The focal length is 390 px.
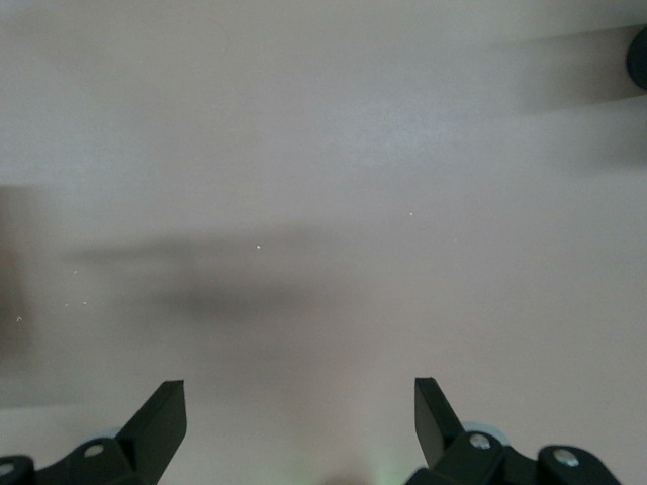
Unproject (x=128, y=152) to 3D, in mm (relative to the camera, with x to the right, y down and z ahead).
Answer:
(-311, -145, 613)

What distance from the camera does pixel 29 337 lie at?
0.68 metres

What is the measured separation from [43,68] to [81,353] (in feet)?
1.54

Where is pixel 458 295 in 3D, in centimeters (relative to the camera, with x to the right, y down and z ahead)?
(21.4, 8.3, 63.1)

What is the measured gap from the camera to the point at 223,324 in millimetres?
657

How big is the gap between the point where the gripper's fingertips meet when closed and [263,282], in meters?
0.49

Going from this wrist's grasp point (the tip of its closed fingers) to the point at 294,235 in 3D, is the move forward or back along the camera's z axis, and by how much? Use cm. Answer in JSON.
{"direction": "forward", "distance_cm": 46.2}

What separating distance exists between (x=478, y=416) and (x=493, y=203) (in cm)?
36.5

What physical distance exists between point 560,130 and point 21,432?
1.05 meters

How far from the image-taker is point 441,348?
0.65m

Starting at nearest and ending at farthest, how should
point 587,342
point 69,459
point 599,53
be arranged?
point 69,459
point 599,53
point 587,342

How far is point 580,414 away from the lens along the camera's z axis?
659 millimetres

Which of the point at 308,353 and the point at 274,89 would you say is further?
the point at 308,353

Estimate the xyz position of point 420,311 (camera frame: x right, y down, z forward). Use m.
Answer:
(0.154, 0.111, 0.639)

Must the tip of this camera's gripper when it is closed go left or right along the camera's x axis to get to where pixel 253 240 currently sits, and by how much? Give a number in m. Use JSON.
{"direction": "left", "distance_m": 0.106}

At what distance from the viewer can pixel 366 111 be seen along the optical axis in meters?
0.59

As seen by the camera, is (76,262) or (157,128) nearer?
(157,128)

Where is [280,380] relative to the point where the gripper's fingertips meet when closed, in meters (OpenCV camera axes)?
(-0.067, 0.175, 0.507)

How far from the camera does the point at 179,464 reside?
0.71 m

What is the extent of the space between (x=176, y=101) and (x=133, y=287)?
31.1 cm

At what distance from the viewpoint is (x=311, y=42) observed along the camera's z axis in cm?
57.3

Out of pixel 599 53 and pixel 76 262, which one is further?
pixel 76 262

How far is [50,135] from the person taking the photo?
2.012ft

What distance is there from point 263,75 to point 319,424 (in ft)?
1.92

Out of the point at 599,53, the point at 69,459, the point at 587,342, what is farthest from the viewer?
the point at 587,342

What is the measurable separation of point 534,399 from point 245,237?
1.824 feet

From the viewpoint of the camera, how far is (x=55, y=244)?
644 mm
